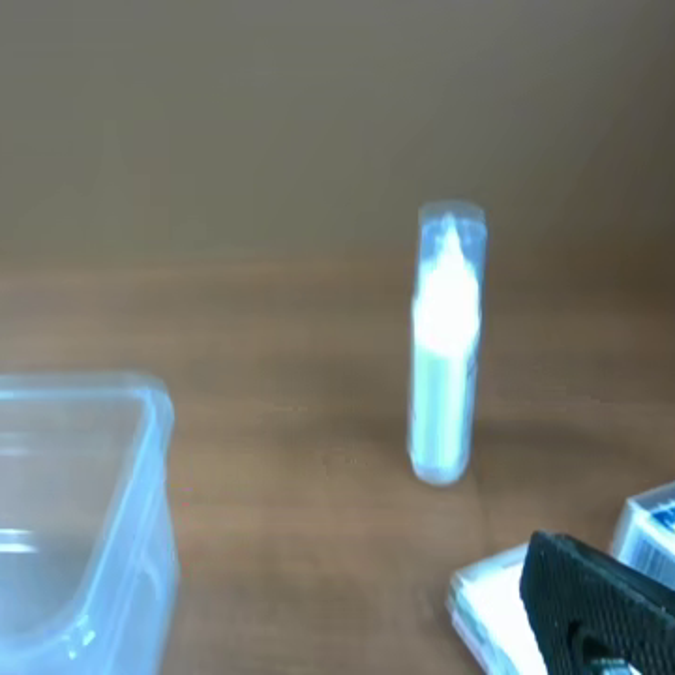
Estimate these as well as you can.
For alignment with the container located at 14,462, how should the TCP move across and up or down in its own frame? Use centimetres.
11.6 left / 11.0 down
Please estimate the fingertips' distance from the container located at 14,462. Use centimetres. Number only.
23.6
